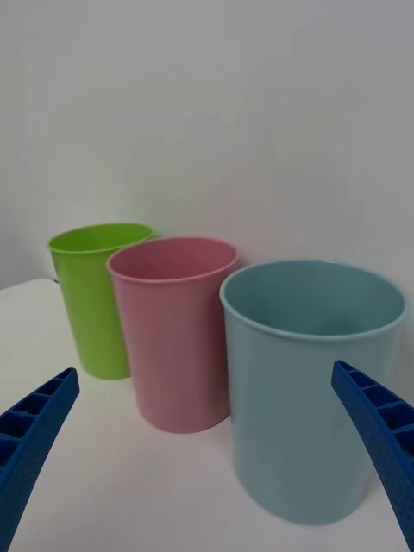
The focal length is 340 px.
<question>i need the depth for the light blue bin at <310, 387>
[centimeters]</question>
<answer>26.2 cm</answer>
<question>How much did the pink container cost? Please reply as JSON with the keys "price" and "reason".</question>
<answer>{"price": null, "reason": "The photo shows no price tag or label, so I can't tell what it cost."}</answer>
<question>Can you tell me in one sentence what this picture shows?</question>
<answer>Three open, round bins in green, pink and light blue stand in a row on a white surface against a plain pale wall, with blue gripper fingers at the left and right edges.</answer>
